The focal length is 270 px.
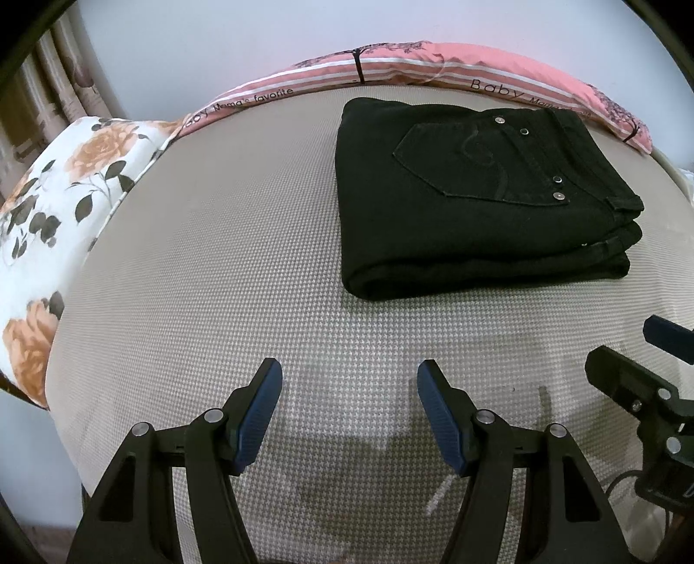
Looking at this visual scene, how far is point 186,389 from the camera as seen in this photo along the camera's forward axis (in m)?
0.15

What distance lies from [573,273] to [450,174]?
0.12 metres

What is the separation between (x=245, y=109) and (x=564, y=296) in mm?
552

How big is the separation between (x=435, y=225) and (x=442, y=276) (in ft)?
0.10

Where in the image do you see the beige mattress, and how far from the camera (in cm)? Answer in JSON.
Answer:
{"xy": [208, 270], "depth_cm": 19.8}

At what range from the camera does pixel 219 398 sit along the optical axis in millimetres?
145

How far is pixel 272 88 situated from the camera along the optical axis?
356 mm

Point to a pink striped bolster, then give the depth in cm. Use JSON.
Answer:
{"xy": [434, 74], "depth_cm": 30.4}

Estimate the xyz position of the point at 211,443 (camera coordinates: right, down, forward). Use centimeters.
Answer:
(-3.9, 4.2, 6.0)

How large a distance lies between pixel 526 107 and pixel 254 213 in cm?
46.0

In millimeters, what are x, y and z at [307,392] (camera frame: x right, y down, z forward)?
(-23, 55, 141)

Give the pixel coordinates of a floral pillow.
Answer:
[56, 196]

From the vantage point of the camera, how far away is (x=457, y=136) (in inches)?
7.63

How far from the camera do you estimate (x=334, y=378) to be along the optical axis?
0.468ft

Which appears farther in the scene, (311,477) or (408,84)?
(408,84)

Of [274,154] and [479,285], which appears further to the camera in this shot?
[274,154]

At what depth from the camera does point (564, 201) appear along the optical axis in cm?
14.1

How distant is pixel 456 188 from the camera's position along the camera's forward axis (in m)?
0.16

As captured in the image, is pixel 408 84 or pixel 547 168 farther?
pixel 408 84

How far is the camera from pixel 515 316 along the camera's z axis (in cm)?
14.2
